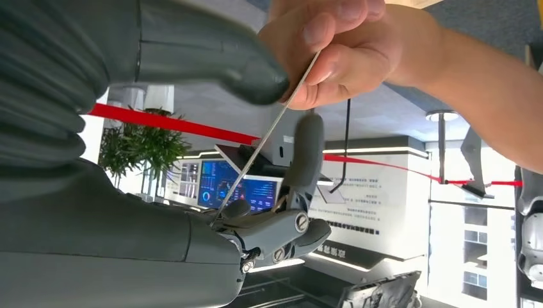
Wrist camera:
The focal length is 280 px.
- In three-dimensional space, how far apart are the surface at <282, 125> and the surface at <275, 138>?
- I get 0.07 m.
- is the surface at <282, 125> closer than 2 m to the camera
True or false?
- True.
- What's the camera's distance to the surface at <275, 138>?
- Close to 1.22 m.
